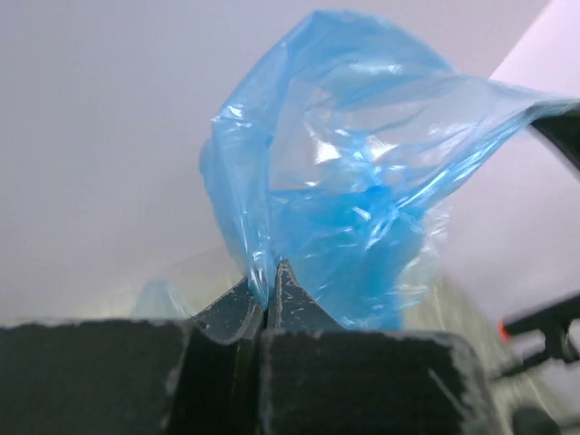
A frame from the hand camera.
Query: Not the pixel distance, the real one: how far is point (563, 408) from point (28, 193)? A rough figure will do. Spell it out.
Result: ninety-seven centimetres
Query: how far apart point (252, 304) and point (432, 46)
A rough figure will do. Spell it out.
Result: fifty-seven centimetres
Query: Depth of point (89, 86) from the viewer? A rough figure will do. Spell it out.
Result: twenty-seven centimetres
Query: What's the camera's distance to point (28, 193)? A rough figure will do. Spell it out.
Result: thirty-one centimetres
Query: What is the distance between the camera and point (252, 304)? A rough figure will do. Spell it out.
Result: nine centimetres
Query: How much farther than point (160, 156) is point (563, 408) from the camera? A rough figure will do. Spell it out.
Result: thirty-five centimetres
